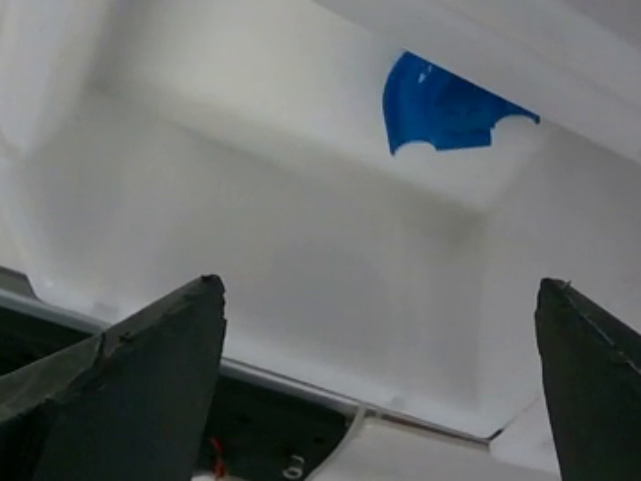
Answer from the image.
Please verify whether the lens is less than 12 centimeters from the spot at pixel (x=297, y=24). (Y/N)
N
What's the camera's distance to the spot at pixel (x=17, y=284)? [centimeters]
30.8
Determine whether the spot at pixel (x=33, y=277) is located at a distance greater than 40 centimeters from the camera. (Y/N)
N
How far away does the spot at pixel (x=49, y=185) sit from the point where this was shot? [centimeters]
20.3
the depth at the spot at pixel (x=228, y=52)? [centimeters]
22.1
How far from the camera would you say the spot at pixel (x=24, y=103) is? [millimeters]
193
